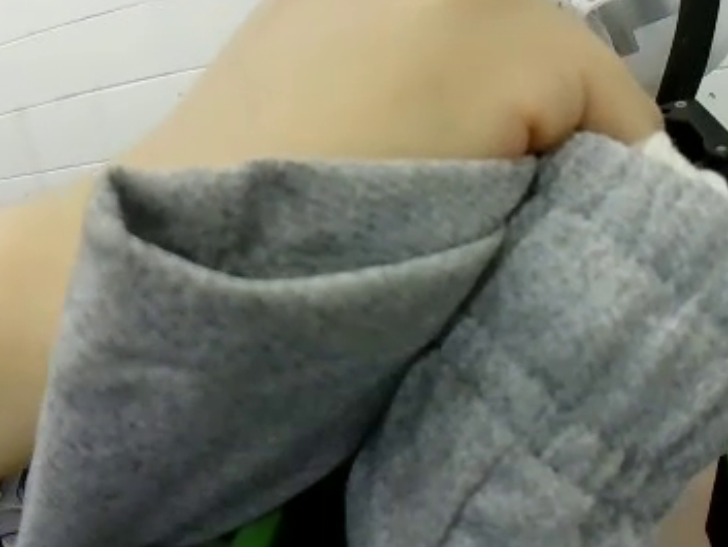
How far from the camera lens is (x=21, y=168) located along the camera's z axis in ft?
6.350

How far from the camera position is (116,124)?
71.71 inches

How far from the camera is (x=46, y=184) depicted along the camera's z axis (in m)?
1.935

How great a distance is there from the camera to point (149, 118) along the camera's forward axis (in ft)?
5.892

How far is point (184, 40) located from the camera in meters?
1.703

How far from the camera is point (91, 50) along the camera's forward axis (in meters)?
1.758
